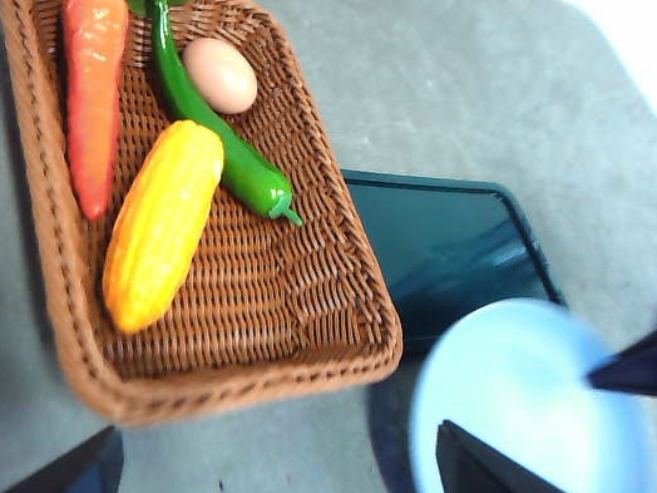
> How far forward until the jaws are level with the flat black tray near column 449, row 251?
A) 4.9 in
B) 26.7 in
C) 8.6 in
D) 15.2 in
D)
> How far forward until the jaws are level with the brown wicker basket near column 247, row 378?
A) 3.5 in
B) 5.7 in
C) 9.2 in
B)
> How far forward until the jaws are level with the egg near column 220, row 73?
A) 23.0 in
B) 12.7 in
B)
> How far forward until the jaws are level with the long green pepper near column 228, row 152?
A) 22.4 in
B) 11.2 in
B)
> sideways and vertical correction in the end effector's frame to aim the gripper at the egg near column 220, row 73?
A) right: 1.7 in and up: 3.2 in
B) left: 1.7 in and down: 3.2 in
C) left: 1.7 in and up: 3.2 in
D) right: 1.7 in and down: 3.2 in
C)
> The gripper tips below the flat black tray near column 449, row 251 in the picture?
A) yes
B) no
A)
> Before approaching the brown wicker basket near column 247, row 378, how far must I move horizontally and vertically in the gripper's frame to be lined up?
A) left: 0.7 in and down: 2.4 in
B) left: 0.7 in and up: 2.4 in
A)
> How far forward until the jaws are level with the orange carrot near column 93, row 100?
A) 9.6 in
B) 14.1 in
A)
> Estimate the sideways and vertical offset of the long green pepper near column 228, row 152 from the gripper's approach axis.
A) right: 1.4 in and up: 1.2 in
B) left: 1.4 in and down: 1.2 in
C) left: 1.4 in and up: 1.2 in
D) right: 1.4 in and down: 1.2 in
C)
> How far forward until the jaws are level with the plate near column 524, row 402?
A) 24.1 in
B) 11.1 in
B)
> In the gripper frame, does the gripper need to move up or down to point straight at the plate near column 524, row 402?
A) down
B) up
A)
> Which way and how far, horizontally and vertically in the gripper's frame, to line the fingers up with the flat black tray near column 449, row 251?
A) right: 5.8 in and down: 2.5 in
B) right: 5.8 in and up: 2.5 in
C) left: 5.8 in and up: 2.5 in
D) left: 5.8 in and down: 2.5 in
A)
